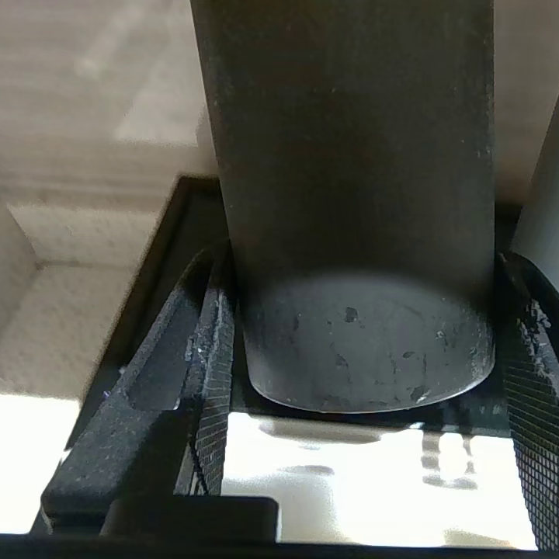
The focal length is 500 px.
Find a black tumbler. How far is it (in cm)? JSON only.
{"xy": [348, 80], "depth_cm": 9.5}
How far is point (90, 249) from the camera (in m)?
0.26
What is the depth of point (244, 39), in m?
0.10
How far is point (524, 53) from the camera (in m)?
0.18
